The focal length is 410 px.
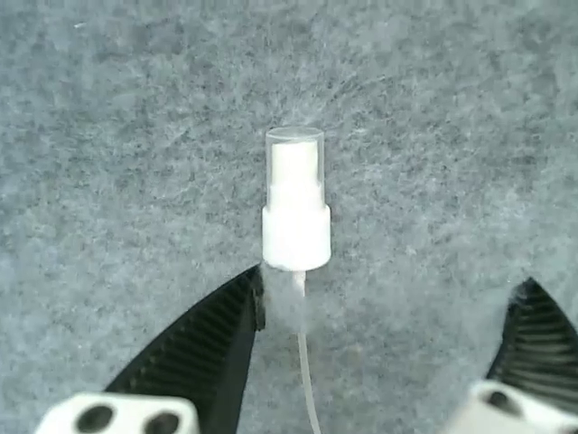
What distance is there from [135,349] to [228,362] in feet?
0.31

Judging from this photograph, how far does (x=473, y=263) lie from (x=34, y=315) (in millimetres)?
173

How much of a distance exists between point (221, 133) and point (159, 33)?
0.03m

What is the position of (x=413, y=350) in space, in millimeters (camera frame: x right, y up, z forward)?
(51, -55, 166)

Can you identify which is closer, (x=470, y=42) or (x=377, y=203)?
(x=470, y=42)

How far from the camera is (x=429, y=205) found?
14.3 cm

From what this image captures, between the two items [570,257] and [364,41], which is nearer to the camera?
[364,41]

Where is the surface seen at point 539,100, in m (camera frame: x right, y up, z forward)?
(0.079, 0.036, 0.129)

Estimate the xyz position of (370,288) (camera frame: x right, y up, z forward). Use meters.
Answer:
(0.032, -0.028, 0.156)

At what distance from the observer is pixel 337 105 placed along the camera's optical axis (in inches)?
5.14

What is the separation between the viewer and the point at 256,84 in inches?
5.08

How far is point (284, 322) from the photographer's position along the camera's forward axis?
16.3 centimetres

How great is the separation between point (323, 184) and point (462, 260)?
6.0 centimetres

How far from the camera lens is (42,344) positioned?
17.0 centimetres

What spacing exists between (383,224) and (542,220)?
0.181 feet

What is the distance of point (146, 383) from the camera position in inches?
3.32

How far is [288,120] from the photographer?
133 mm

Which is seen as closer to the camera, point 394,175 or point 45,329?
point 394,175

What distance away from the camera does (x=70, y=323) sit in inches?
6.54

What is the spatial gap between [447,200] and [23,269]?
160mm

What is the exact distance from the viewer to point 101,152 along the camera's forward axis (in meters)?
0.14
